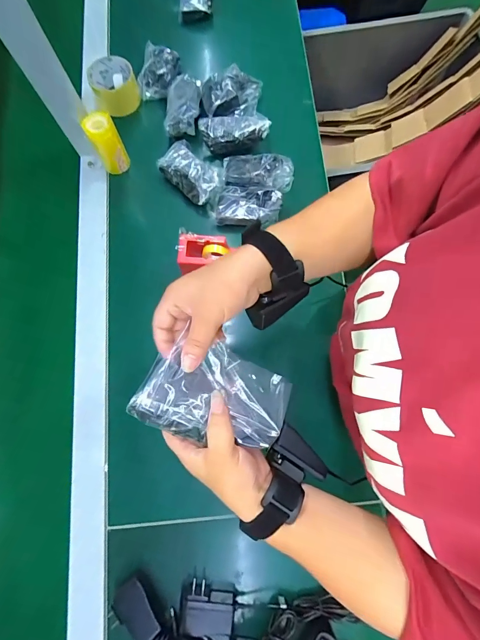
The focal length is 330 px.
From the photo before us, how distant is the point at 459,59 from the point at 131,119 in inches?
30.61

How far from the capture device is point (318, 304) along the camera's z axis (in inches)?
21.78

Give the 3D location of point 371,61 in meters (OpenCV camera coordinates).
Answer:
(0.361, -0.709, 0.913)

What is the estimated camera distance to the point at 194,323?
0.288 meters

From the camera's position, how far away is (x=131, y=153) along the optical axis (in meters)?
0.647

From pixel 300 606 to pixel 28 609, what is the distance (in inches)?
16.96

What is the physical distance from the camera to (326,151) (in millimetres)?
923

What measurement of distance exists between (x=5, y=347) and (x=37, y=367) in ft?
0.188

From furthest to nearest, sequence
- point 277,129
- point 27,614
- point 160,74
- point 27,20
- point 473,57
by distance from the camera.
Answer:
point 277,129 > point 473,57 > point 160,74 > point 27,614 > point 27,20

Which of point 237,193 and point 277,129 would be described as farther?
point 277,129

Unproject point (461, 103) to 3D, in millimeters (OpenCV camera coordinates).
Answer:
(470, -459, 704)

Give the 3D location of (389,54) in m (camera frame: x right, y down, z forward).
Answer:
(0.401, -0.713, 0.892)

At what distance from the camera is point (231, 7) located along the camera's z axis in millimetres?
950

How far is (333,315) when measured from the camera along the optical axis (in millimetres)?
560

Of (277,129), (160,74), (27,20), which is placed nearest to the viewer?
(27,20)

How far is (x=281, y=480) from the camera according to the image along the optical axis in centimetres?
31.5

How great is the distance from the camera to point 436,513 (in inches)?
8.25

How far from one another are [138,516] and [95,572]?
0.281 ft

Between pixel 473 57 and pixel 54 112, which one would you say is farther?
pixel 473 57

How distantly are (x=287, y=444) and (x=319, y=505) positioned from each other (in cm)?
6.0

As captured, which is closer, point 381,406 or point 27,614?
point 381,406

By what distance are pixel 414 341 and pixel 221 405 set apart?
16.3 cm

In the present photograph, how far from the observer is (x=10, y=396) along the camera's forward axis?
546 mm
